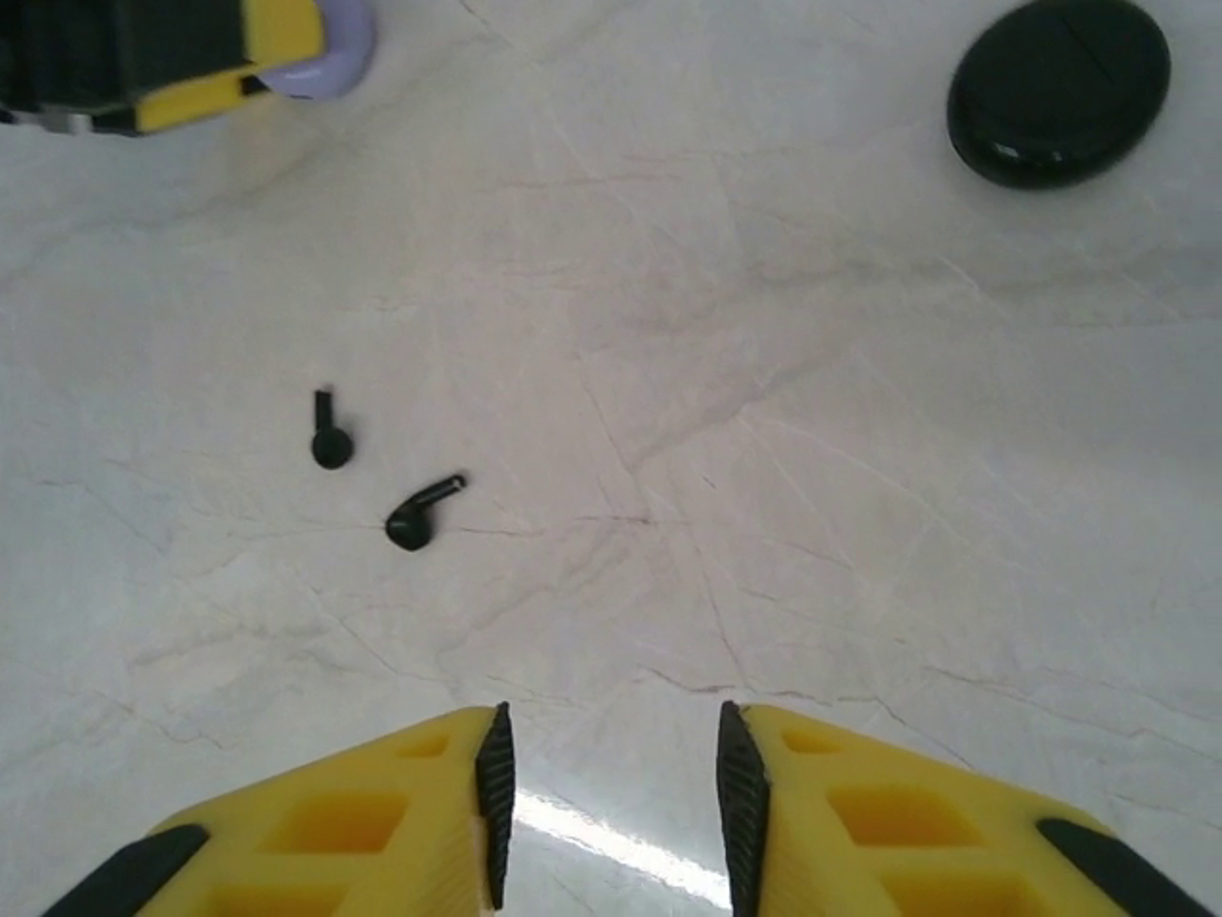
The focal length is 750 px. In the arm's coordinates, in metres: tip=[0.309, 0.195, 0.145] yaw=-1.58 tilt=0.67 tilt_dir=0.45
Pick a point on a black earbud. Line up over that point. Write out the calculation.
Black earbud: at (409, 526)
Spot straight below the gripper: (767, 637)
Offset right in the image ≈ -0.117 m
Offset up in the image ≈ 0.035 m
Image right, in the arm's axes = (cos(yaw), sin(yaw)) = (cos(-1.58), sin(-1.58)) = (-0.009, -1.000)
Image up, in the arm's axes = (-sin(yaw), cos(yaw)) = (1.000, -0.009)
Move = offset right × image right + offset up × image up = -0.117 × (-0.009, -1.000) + 0.035 × (1.000, -0.009) = (0.036, 0.117) m
Goal = tip + move = (0.309, 0.195) + (0.036, 0.117) = (0.345, 0.312) m
Distance to move = √(0.036² + 0.117²) = 0.122 m
Lined up to begin with (within 0.02 m)? 0.122 ≥ 0.02, so no
